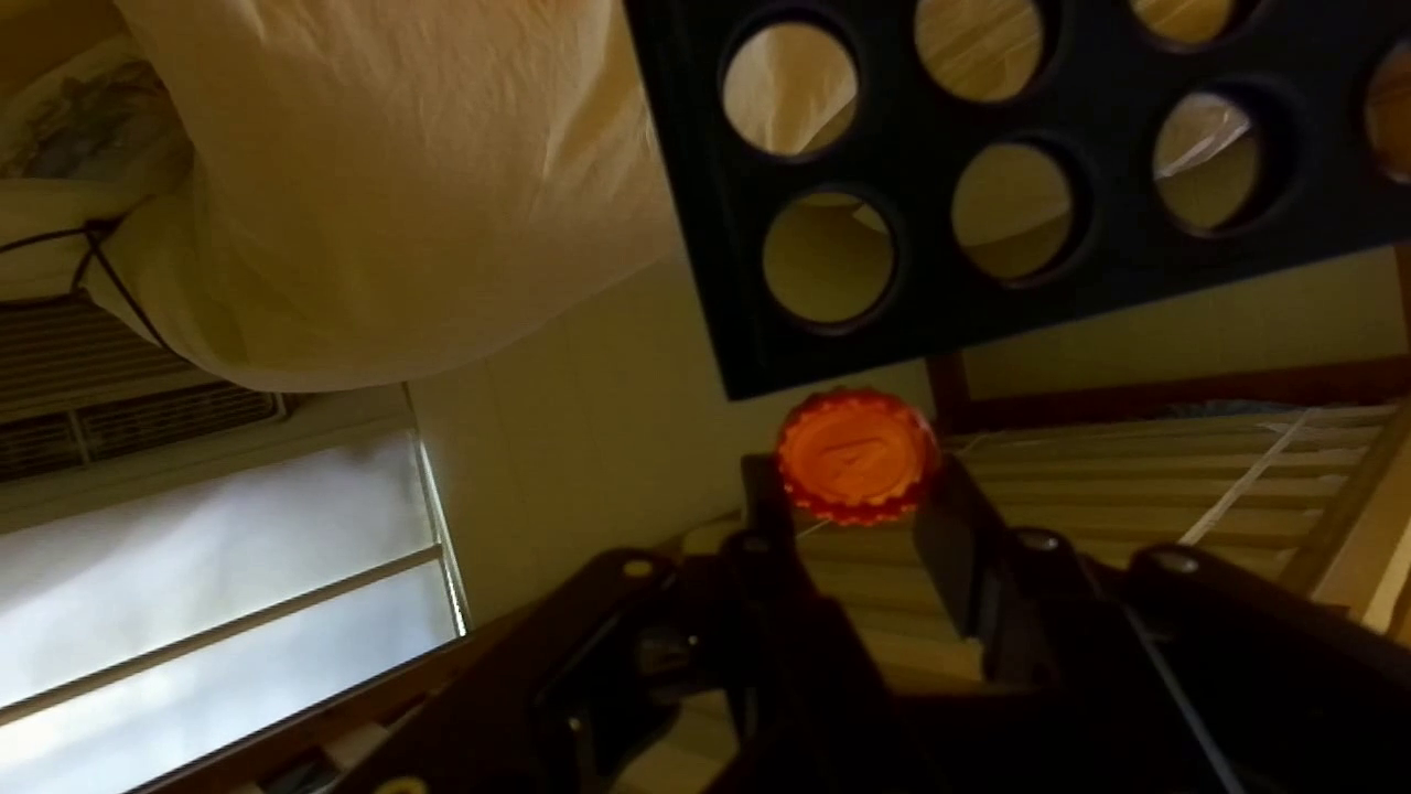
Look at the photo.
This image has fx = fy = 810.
From the lens, the red disc is about 158 mm away.
In reality, the red disc is 32 mm wide.
Seen from the camera, the board lies at a depth of 142 mm.
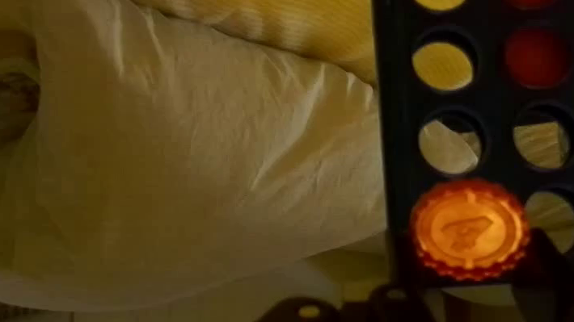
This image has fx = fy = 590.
From the lens, the red disc is about 153 mm away.
